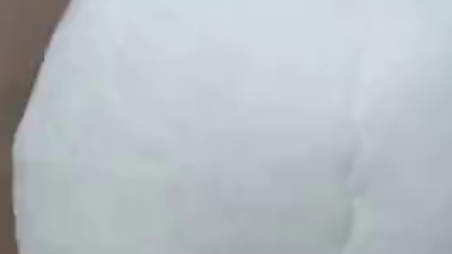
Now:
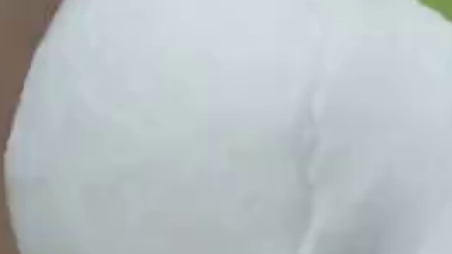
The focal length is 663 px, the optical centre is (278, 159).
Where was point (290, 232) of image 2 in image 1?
moved
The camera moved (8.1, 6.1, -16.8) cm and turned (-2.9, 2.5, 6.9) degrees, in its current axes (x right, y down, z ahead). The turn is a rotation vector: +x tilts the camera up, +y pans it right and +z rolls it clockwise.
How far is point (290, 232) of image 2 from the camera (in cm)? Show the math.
In image 1: it moved, so can't triangulate
Depth ≈ 12.6 cm
